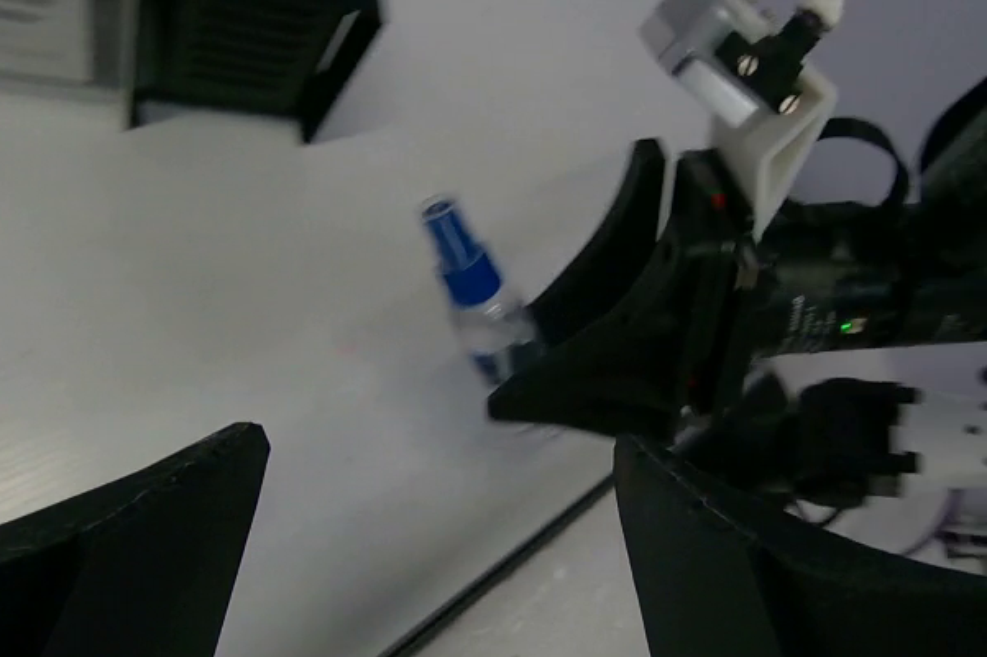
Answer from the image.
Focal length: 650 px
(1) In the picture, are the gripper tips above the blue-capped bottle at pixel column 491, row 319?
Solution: No.
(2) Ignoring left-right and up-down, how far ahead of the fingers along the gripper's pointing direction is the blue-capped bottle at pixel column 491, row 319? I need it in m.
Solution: Approx. 0.095 metres.
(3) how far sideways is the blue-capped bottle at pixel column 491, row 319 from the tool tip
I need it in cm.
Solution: About 1.7 centimetres to the right, I think.
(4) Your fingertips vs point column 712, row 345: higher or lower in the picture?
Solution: The fingertips are lower in the picture.
